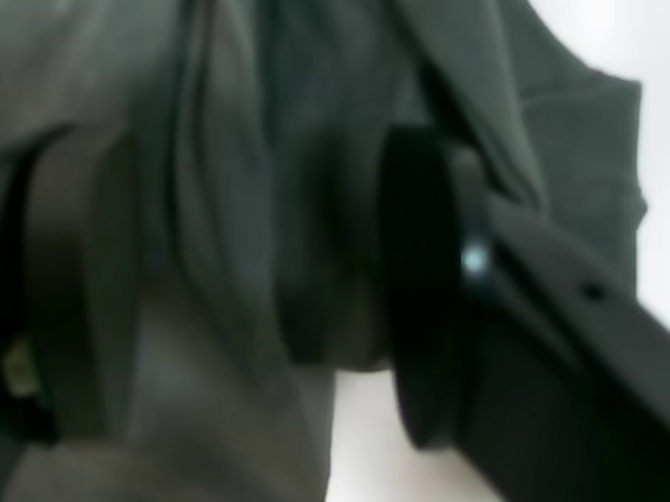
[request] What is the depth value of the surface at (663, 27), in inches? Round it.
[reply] 6
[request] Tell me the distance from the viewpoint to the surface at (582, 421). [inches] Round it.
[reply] 3
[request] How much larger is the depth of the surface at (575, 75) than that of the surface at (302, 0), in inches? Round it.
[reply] 1
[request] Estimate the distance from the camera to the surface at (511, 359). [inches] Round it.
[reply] 3
